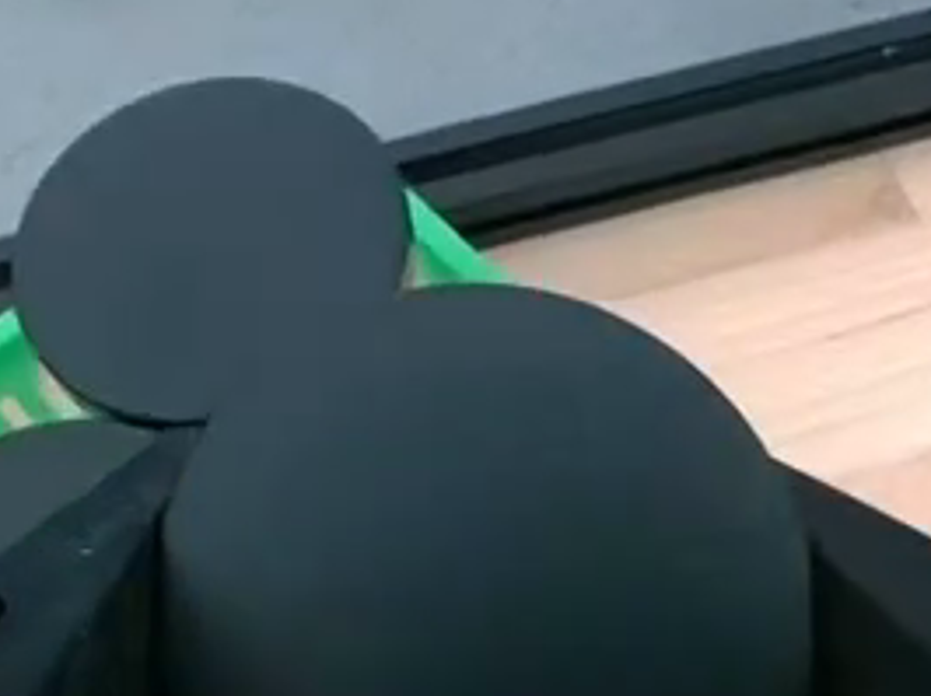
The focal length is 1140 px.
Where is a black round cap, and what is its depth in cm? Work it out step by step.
Location: (484, 554)
Edges: (162, 587), (806, 587)
Apparent size = 806 - 162 = 644 px
Actual size ~ 4.4 cm
Depth = focal length * actual size / apparent size = 1140 * 4.4 / 644 = 7.8 cm
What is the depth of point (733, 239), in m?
0.233
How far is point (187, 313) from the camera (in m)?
0.121
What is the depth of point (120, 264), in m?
0.125
